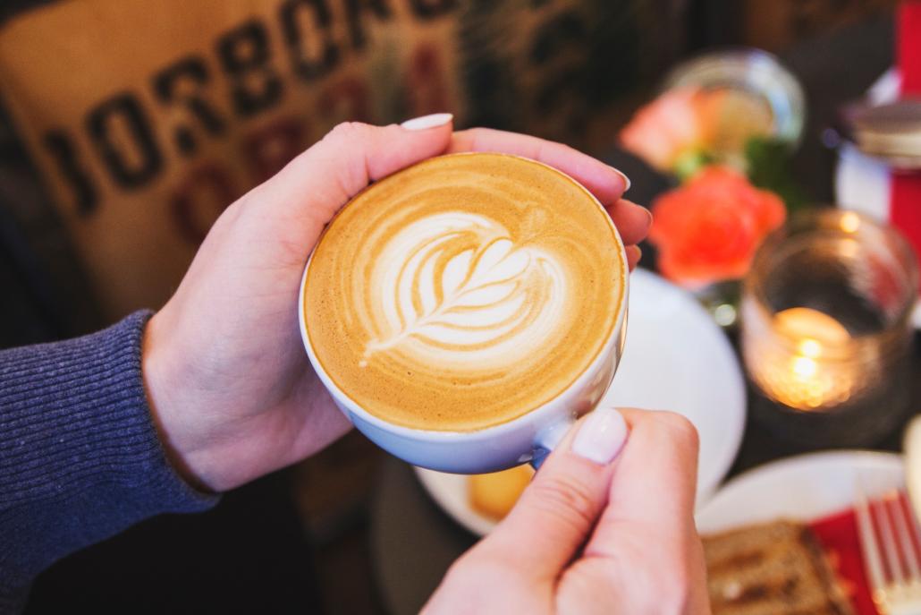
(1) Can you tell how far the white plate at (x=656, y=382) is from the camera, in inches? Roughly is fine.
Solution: 22in
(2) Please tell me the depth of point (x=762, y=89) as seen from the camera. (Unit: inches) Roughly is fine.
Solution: 24in
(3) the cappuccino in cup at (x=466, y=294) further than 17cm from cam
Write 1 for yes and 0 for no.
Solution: 1
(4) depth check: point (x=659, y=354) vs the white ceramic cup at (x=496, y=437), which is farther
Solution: Point (x=659, y=354)
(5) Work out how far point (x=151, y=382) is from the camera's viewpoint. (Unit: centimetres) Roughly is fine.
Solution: 47cm
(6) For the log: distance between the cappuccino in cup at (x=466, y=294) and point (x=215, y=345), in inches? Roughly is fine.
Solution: 4in
